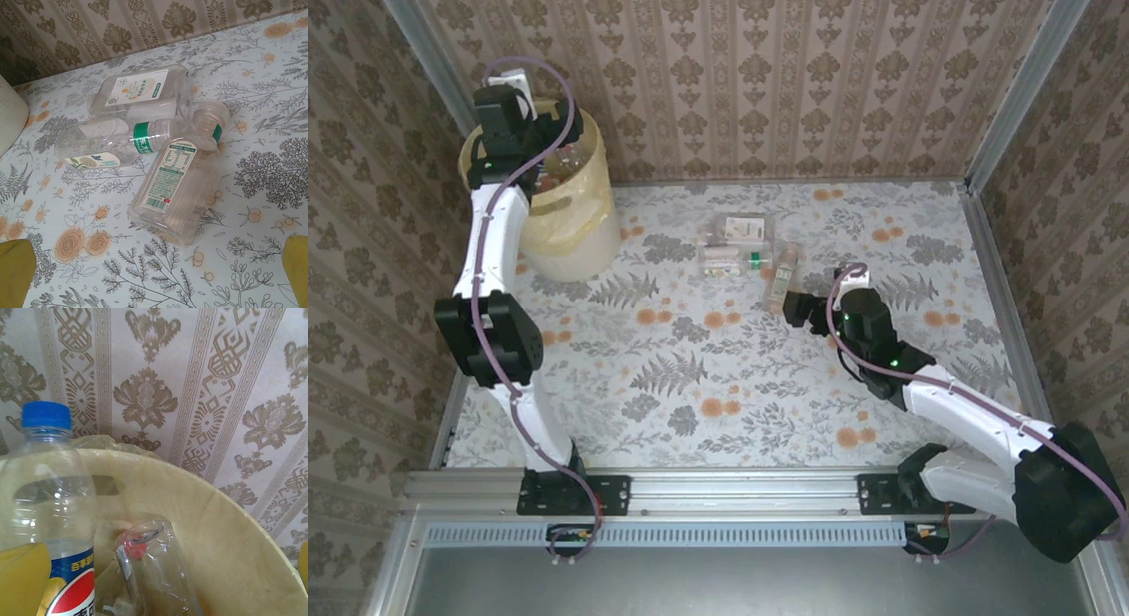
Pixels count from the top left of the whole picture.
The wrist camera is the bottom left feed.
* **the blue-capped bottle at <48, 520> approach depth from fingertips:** 2.0 inches
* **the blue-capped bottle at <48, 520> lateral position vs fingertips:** Left 3.0 inches
